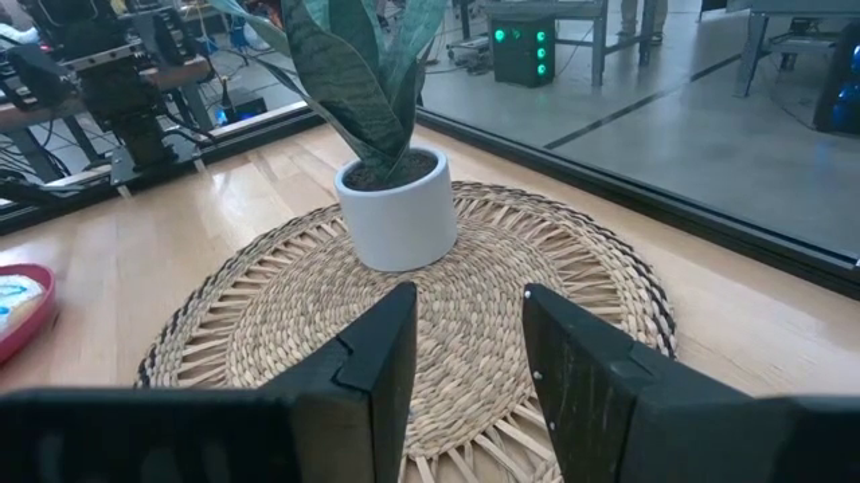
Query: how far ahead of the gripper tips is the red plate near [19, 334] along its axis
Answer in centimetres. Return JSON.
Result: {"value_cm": 20.9}
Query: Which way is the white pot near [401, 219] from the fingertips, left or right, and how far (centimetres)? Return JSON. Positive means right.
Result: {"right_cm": -3.3}
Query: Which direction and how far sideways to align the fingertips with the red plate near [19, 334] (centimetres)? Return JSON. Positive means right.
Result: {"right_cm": -35.3}
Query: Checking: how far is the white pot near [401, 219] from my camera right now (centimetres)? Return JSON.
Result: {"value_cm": 34.0}
